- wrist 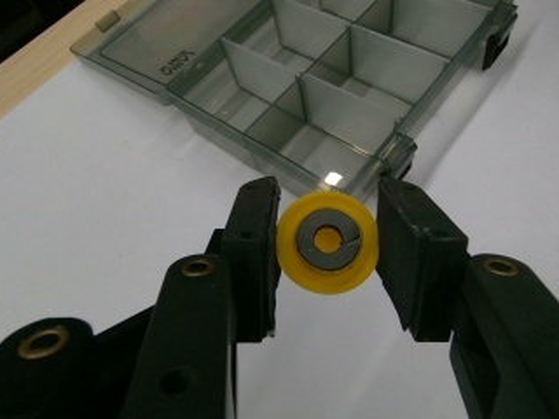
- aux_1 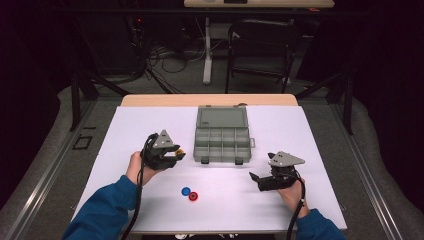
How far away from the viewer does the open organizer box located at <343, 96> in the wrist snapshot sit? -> 7.9 in
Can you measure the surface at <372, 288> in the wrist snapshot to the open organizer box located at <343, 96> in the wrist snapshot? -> 4.0 in
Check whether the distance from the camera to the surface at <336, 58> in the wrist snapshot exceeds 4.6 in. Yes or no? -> Yes
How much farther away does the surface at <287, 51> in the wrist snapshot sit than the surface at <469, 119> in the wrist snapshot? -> 2.2 in
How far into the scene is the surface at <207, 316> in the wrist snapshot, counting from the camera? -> 2.4 in
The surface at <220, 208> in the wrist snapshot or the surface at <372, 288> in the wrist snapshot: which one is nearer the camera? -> The surface at <372, 288> in the wrist snapshot
